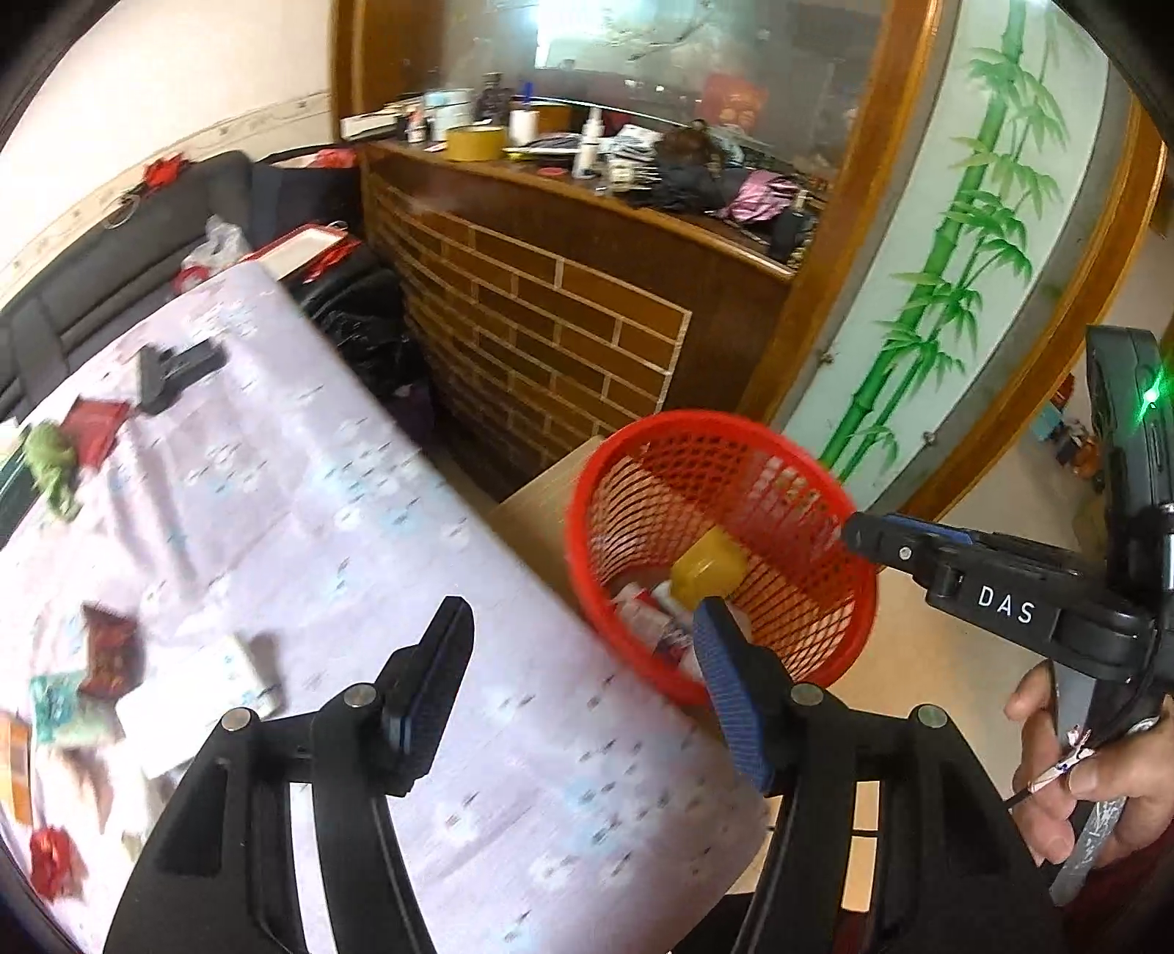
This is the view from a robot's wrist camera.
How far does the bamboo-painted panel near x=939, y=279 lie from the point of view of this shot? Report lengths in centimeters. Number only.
38

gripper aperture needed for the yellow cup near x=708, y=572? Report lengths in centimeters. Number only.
7

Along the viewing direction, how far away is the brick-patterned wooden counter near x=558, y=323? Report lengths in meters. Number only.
0.67

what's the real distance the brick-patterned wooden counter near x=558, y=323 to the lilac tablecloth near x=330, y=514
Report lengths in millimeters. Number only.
505

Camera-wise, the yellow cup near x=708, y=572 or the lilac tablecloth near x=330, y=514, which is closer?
lilac tablecloth

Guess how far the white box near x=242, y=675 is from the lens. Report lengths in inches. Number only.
7

